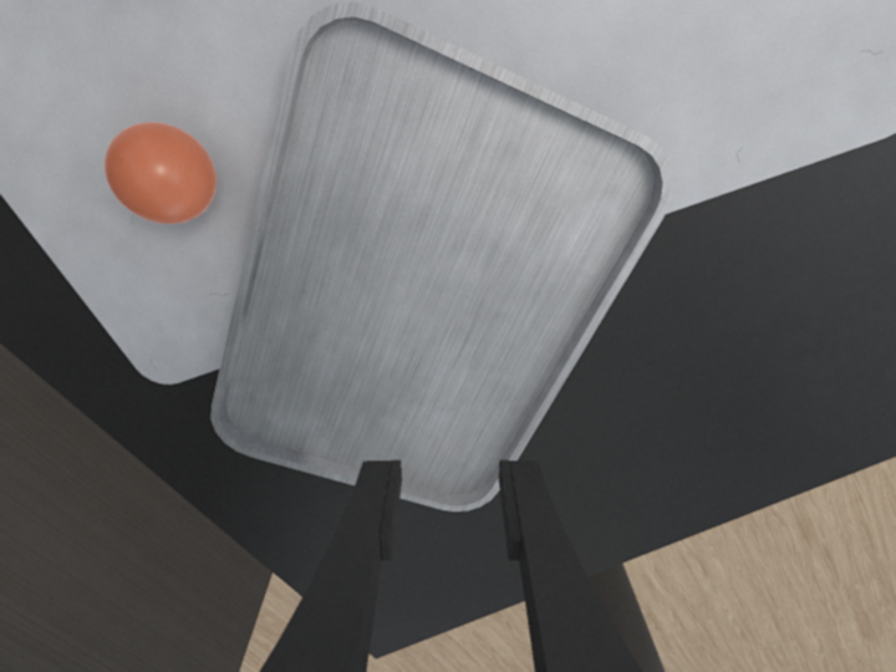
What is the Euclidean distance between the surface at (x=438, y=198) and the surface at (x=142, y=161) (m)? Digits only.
0.117
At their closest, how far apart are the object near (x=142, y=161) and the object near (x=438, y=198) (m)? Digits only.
0.017
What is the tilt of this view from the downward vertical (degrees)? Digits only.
27
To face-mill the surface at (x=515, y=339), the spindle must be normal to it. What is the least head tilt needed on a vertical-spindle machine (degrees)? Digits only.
0
